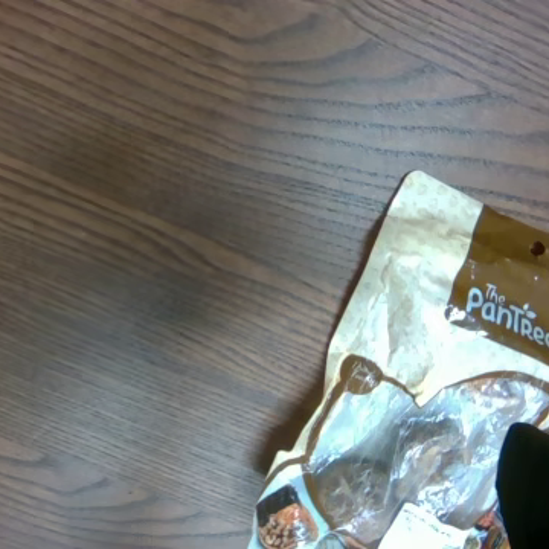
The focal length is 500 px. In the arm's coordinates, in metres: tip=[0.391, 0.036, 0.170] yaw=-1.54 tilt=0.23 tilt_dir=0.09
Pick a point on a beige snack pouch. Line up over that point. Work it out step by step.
Beige snack pouch: at (494, 319)
Going straight down, the gripper lands at: (235, 267)
Gap right in the image ≈ 0.129 m
Gap up in the image ≈ -0.019 m
Image right, in the arm's axes = (cos(yaw), sin(yaw)) = (cos(-1.54), sin(-1.54)) = (0.031, -1.000)
Image up, in the arm's axes = (-sin(yaw), cos(yaw)) = (1.000, 0.031)
Move = gap right * image right + gap up * image up = 0.129 * (0.031, -1.000) + (-0.019) * (1.000, 0.031) = (-0.015, -0.130) m
Target = tip + move = (0.391, 0.036) + (-0.015, -0.130) = (0.376, -0.094) m
Distance to move = sqrt((-0.015)^2 + (-0.130)^2) = 0.131 m
Lined up before moving (within 0.02 m)? 0.131 >= 0.02, so no
